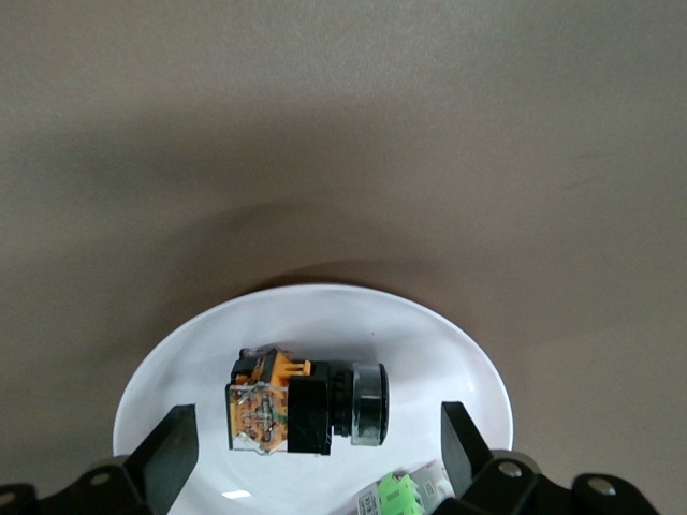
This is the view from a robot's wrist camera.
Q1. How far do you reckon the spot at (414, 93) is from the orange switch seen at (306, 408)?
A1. 0.130m

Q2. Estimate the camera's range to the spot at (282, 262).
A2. 0.178m

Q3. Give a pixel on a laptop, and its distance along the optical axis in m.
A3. I don't see the laptop anywhere in the frame.

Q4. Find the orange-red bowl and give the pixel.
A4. This image doesn't seem to have an orange-red bowl in it.

